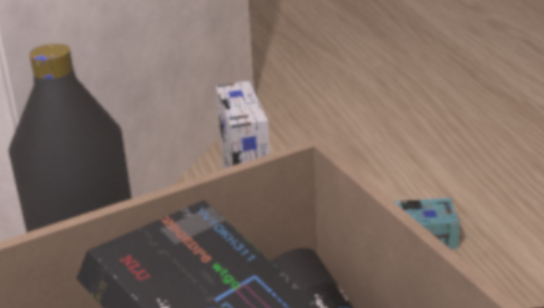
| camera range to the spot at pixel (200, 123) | 107.1 centimeters |
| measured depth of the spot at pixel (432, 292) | 56.7 centimeters |
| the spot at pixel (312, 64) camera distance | 131.3 centimeters |
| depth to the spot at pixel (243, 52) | 114.6 centimeters |
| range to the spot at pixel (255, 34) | 142.8 centimeters |
